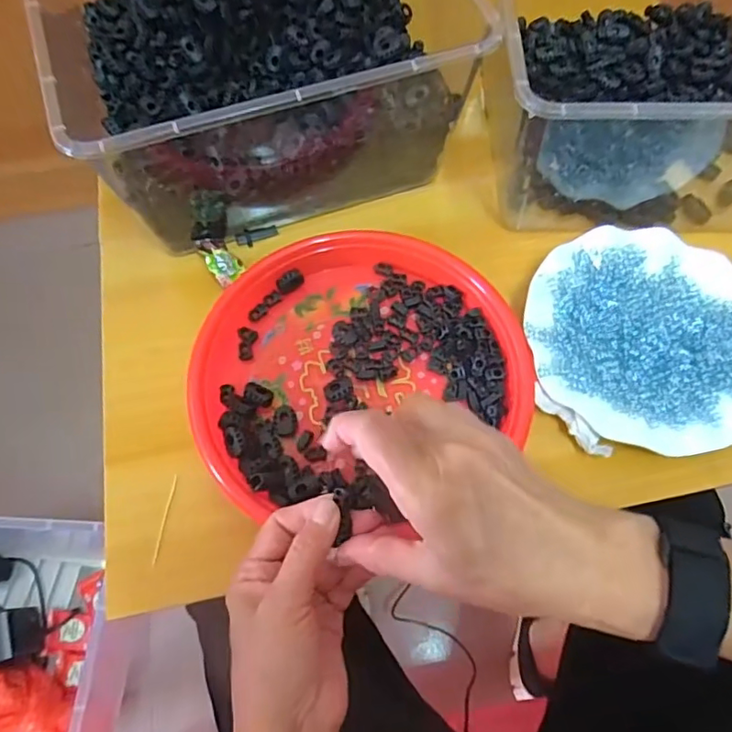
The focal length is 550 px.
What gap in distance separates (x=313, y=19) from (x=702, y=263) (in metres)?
0.396

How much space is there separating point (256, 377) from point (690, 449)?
312 mm

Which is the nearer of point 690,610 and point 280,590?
point 690,610

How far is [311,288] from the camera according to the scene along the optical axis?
1.495ft

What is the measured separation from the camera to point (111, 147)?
33.4cm

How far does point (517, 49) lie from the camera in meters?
0.357

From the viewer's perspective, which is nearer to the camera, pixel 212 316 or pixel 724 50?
pixel 212 316

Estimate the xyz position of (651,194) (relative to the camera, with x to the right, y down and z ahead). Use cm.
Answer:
(24.9, -14.9, 48.3)

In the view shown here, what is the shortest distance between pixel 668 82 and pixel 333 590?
0.546m

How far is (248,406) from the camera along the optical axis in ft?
1.315

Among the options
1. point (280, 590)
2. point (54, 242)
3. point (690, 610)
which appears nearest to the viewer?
point (690, 610)

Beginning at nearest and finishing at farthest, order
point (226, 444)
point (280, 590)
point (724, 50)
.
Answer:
point (280, 590) → point (226, 444) → point (724, 50)

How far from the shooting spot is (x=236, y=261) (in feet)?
1.503

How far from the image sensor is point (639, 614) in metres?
0.233

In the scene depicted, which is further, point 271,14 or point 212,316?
point 271,14

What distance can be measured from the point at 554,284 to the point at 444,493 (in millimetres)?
252

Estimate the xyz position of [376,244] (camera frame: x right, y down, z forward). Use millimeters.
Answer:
(9, -99, 451)

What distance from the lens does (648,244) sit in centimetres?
45.1

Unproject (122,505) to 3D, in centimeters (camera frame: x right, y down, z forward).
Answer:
(-17.3, 9.9, 39.4)

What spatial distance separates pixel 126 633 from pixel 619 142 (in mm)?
680

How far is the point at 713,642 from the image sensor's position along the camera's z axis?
223mm

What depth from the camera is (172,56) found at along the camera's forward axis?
0.486 m

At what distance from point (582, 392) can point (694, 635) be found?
0.639 ft
